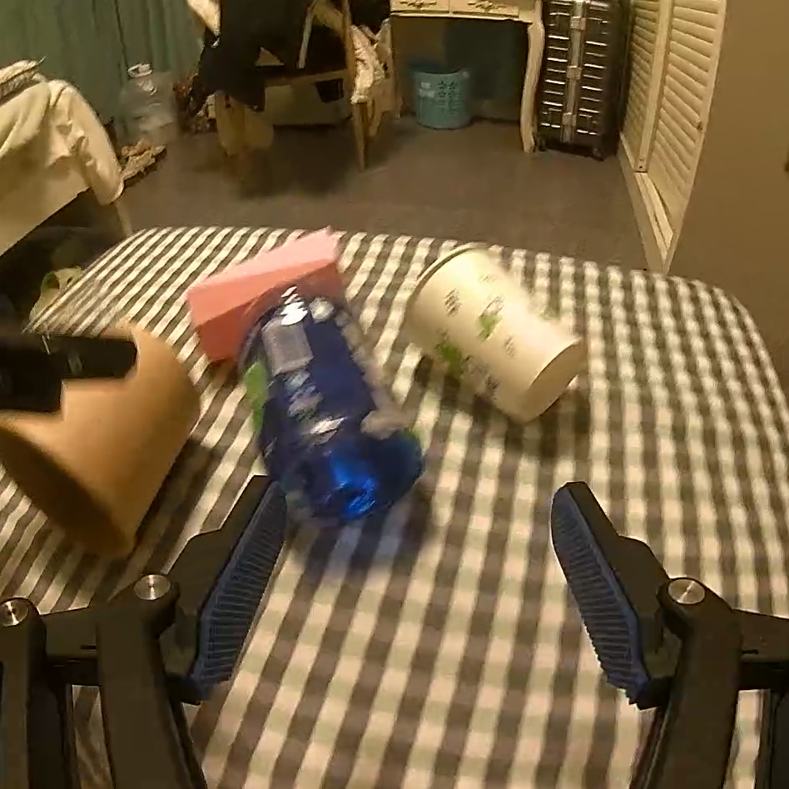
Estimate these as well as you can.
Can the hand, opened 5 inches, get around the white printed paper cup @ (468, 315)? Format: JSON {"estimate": true}
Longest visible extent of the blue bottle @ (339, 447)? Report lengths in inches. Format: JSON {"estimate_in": 4}
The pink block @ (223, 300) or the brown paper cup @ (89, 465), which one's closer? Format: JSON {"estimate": "brown paper cup"}
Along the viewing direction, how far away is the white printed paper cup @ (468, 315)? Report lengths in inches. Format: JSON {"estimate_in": 10}
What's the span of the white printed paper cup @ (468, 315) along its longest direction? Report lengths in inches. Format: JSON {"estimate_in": 4}
